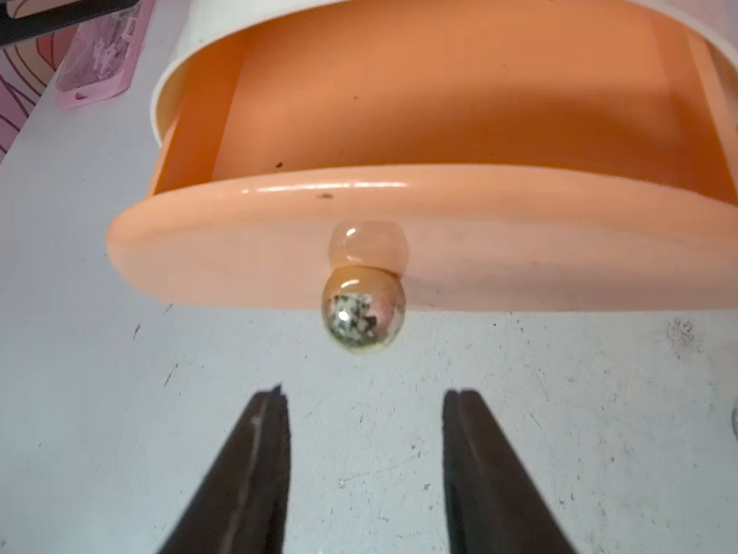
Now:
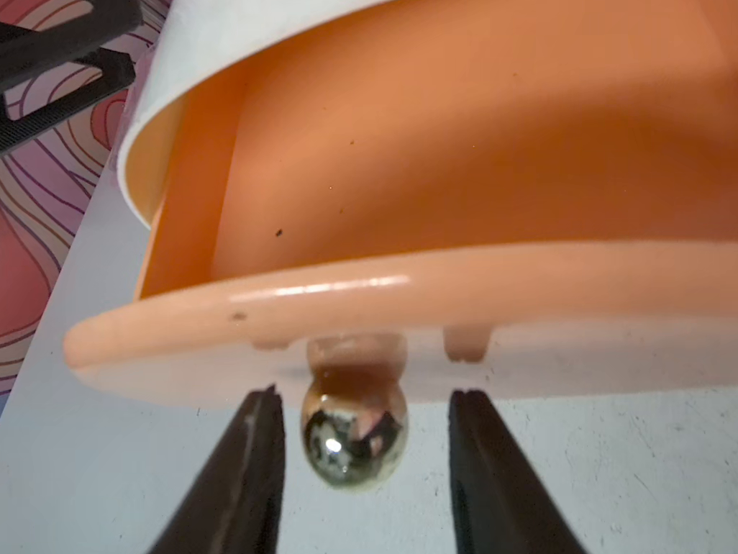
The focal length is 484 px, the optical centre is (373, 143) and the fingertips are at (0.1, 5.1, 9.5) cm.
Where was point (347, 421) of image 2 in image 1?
[363, 301]
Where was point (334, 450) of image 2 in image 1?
[347, 321]
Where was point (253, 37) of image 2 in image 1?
out of view
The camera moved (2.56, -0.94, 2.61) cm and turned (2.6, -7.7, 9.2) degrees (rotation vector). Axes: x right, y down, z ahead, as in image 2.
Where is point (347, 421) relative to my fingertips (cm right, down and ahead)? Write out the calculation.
Same point in image 1: (363, 301)
Lens distortion: small
Corrected for the turn = (363, 301) rotated by (-2.6, 7.7, -9.2) degrees = (456, 322)
Shift in x = 456 − 347 = 109 px
Pixels from centre = 456 − 373 = 83 px
Depth = (focal length × move right − pixels from centre × move ahead) ÷ shift = (484 × 2.56 − 83 × 2.61) ÷ 109 = (1239.04 − 216.63) ÷ 109 = 1022.41 ÷ 109 = 9.4 cm
Right of the camera ≈ -0.5 cm
Down from the camera ≈ 5.0 cm
Offset = (right, down, depth) − fingertips = (-0.5, 5.0, 9.4) − (0.1, 5.1, 9.5) = (-0.6, -0.1, -0.1) cm
Between the fingers? yes
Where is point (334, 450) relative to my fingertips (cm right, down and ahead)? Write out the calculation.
Same point in image 1: (347, 321)
Lens distortion: small
Corrected for the turn = (347, 321) rotated by (-2.6, 7.7, -9.2) degrees = (443, 344)
Shift in x = 443 − 334 = 109 px
Pixels from centre = 443 − 373 = 70 px
Depth = (focal length × move right − pixels from centre × move ahead) ÷ shift = (484 × 2.56 − 70 × 2.61) ÷ 109 = (1239.04 − 182.7) ÷ 109 = 1056.34 ÷ 109 = 9.7 cm
Right of the camera ≈ -0.8 cm
Down from the camera ≈ 5.7 cm
Offset = (right, down, depth) − fingertips = (-0.8, 5.7, 9.7) − (0.1, 5.1, 9.5) = (-0.9, 0.6, 0.2) cm
Between the fingers? yes
